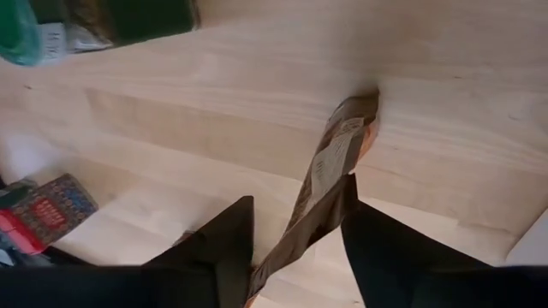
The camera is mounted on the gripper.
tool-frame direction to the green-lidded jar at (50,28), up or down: up
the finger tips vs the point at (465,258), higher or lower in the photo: higher
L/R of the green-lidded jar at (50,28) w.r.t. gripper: left
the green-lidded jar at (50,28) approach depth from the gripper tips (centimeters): 2.6
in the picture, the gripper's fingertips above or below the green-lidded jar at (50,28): below
